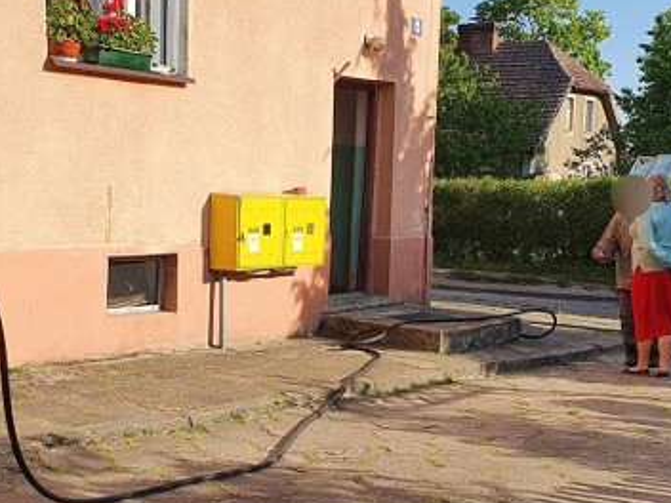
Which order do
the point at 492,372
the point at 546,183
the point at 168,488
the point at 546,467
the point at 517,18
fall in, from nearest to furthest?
1. the point at 168,488
2. the point at 546,467
3. the point at 492,372
4. the point at 546,183
5. the point at 517,18

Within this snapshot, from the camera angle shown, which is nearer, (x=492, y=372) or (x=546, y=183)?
(x=492, y=372)

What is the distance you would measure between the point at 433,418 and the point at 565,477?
164cm

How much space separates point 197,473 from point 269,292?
15.0ft

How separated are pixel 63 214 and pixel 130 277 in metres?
1.09

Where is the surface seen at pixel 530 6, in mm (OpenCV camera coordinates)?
(10972, -13825, 69770)

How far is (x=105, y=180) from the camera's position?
9.12 m

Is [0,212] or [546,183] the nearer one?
[0,212]

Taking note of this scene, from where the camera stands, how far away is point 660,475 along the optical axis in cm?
708

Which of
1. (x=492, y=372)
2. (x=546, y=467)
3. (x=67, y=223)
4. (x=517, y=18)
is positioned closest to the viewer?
(x=546, y=467)

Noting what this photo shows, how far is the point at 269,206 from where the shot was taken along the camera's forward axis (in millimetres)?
10358

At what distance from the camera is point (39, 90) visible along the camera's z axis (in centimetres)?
854

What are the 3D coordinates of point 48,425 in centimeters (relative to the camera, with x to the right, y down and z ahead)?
(-164, 100, 682)

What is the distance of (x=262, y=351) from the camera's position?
10243 mm

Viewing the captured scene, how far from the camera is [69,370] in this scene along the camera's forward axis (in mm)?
8552

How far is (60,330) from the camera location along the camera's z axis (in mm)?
8740

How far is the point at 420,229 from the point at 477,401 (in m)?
4.21

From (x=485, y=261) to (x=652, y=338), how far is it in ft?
45.6

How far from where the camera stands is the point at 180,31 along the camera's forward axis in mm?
9901

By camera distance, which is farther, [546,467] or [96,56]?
[96,56]

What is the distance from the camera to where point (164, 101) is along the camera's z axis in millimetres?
9668

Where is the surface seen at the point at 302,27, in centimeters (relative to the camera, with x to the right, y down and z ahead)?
(-31, -205, 1115)

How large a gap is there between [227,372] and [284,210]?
6.43 ft
